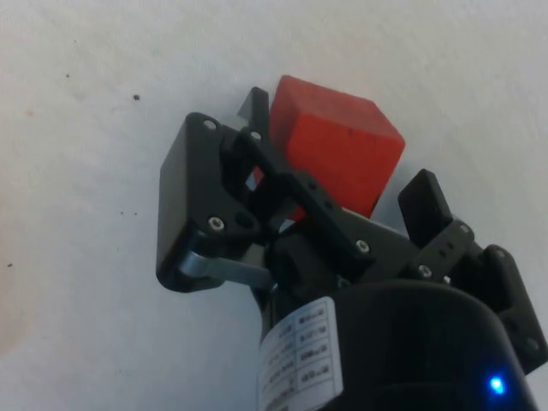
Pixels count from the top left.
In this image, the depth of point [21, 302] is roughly 29.1 centimeters.
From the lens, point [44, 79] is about 23.1 centimeters away.
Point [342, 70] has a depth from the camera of 25.0 centimeters.
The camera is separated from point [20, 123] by 24.0 centimeters.
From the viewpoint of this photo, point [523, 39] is 25.6 centimeters away.
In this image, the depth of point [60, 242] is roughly 27.5 centimeters.
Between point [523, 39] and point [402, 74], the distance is 6.1 centimeters.
